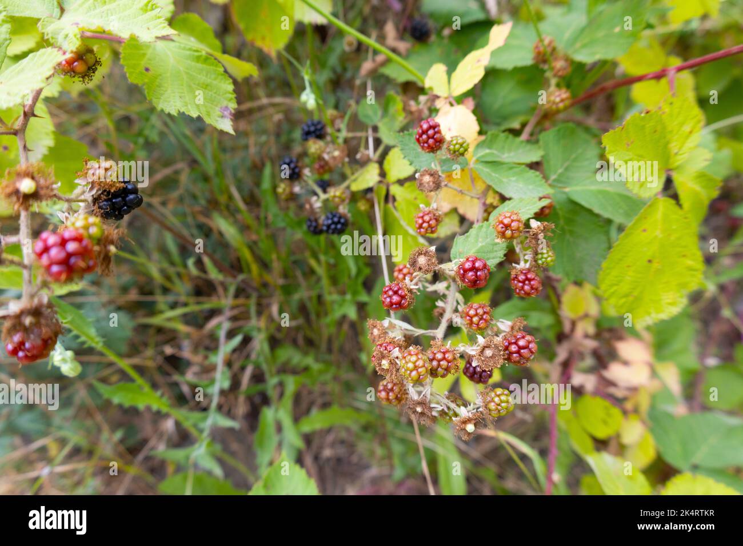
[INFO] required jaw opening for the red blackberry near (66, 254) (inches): 0.6
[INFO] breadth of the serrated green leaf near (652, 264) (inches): 2.1
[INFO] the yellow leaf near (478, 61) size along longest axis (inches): 1.6
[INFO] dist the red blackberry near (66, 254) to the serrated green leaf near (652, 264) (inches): 8.9
